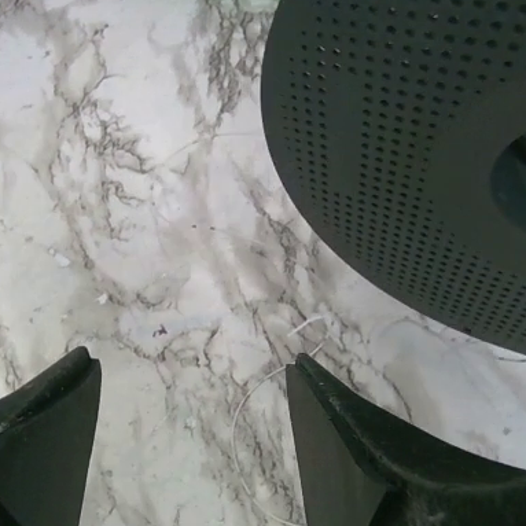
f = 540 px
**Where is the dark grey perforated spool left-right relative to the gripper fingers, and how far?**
2.2 in to the right

